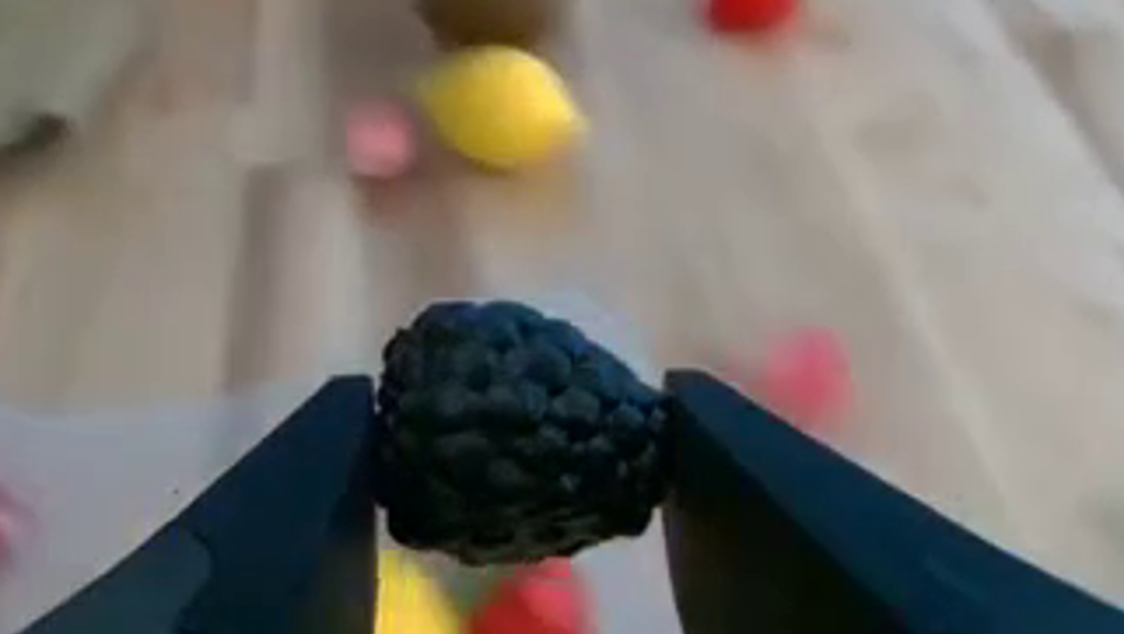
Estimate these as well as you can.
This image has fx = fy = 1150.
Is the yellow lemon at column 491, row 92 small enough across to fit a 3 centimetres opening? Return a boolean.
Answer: false
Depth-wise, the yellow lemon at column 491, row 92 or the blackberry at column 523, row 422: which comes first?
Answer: The blackberry.
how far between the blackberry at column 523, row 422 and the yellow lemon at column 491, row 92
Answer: ~0.321 metres
